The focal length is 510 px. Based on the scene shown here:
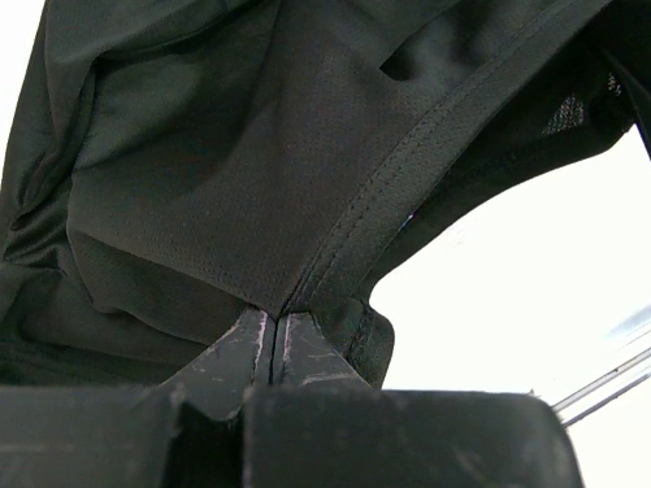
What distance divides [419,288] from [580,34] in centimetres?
15.2

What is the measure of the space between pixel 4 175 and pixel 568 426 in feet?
1.141

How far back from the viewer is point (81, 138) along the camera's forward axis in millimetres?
224

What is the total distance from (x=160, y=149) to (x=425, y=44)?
0.458 ft

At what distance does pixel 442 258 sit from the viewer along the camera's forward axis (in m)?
0.294

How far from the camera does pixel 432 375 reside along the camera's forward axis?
299mm

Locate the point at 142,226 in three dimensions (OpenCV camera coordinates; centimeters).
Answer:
(-7.7, -0.7, 21.1)

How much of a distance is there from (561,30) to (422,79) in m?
0.079

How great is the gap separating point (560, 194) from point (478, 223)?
5.6 centimetres

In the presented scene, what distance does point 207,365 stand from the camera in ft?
0.294

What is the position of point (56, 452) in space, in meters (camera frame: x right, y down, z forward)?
(-0.017, 0.013, 0.031)

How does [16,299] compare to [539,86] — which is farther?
[16,299]

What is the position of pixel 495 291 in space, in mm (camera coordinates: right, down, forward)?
(100, 28, 305)

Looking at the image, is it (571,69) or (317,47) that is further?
(317,47)

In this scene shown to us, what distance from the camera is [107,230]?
0.703 feet

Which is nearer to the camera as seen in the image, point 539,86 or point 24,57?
point 539,86

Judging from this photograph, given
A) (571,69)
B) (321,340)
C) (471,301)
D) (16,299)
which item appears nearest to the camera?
(321,340)

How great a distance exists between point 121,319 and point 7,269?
0.180ft

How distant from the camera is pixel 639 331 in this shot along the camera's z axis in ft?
1.097

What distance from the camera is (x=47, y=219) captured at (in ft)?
0.745

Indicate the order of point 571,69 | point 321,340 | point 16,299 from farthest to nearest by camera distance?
1. point 16,299
2. point 571,69
3. point 321,340

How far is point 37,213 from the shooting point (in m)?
0.228

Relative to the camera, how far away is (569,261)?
0.316m
